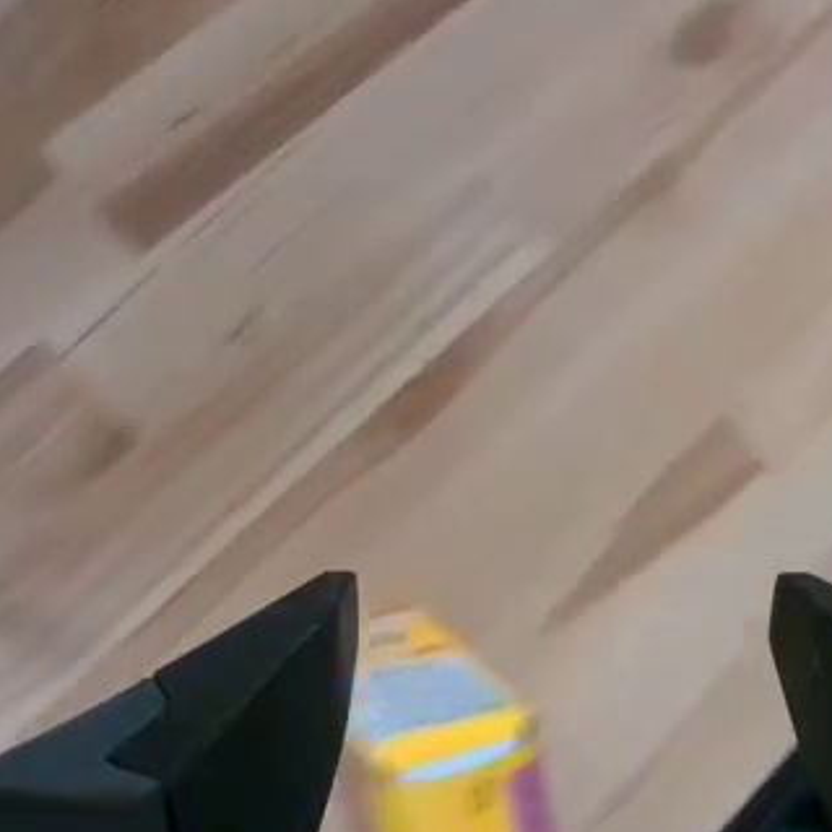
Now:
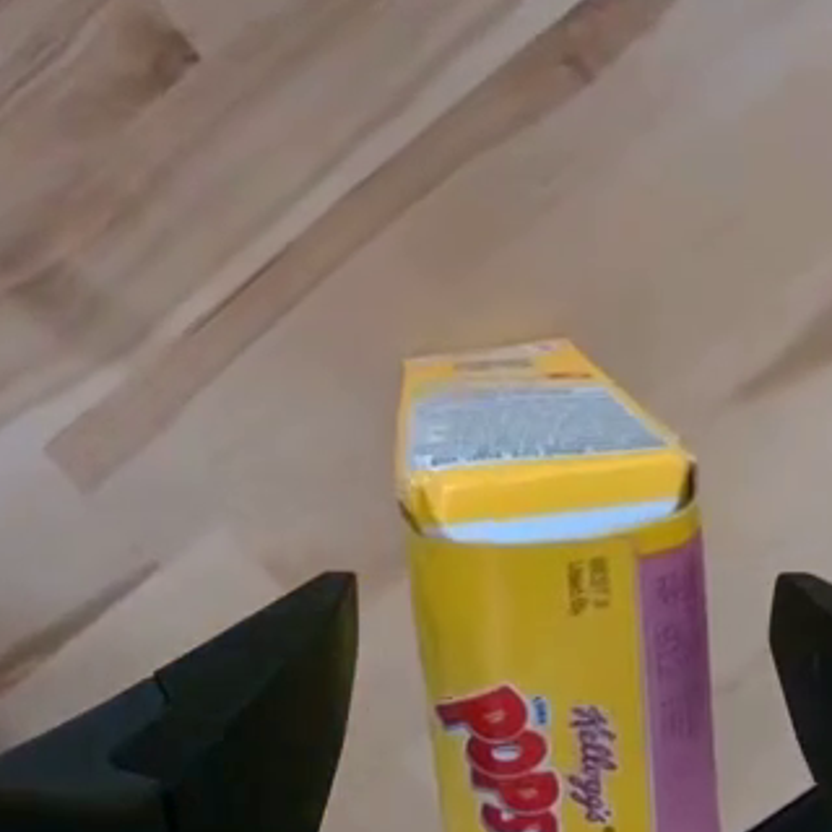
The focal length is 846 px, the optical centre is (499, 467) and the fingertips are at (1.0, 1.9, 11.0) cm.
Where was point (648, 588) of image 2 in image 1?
[515, 793]
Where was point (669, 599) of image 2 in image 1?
[527, 799]
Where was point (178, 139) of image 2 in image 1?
[117, 503]
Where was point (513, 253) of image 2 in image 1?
[373, 553]
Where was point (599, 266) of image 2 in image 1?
[436, 554]
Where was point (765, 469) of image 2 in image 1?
[572, 682]
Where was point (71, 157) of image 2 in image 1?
[34, 522]
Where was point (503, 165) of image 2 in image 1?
[359, 496]
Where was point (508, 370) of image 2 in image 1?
[390, 647]
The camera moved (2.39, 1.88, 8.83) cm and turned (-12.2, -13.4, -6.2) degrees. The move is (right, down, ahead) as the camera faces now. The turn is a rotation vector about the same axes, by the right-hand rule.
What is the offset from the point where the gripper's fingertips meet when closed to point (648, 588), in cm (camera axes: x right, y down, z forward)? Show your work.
In image 1: (515, 793)
Lens distortion: small
Without the rotation = (515, 793) rotated by (12.2, 13.4, 6.2) degrees = (686, 615)
Disparity in x = 686 - 648 = 38 px
Pixels from centre = 686 - 499 = 187 px
Depth = (focal length · move right - pixels from centre · move ahead) / disparity = (846 · 2.39 - 187 · 8.83) / 38 = (2021.94 - 1651.21) / 38 = 370.73 / 38 = 9.8 cm
Right of the camera = (x - centre x) · depth / focal length = (648 - 499) · 9.8 / 846 = 1.7 cm
Down from the camera = (y - centre y) · depth / focal length = (588 - 467) · 9.8 / 846 = 1.4 cm
From the fingertips = (right, down, depth) - fingertips = (1.7, 1.4, 9.8) - (1.0, 1.9, 11.0) = (0.7, -0.5, -1.2) cm
Between the fingers? yes
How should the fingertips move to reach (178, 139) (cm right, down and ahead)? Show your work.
In image 1: (117, 503)
Lens distortion: small
Without the rotation = (117, 503) rotated by (12.2, 13.4, 6.2) degrees = (340, 296)
Disparity in x = 340 - 178 = 162 px
Pixels from centre = 340 - 499 = -159 px
Depth = (focal length · move right - pixels from centre · move ahead) / disparity = (846 · 2.39 - (-159) · 8.83) / 162 = (2021.94 - (-1403.97)) / 162 = 3425.91 / 162 = 21.1 cm
Right of the camera ≈ -8.1 cm
Down from the camera ≈ -8.3 cm
From the fingertips = (right, down, depth) - fingertips = (-8.1, -8.3, 21.1) - (1.0, 1.9, 11.0) = (-9.1, -10.2, 10.1) cm
Between the fingers? no
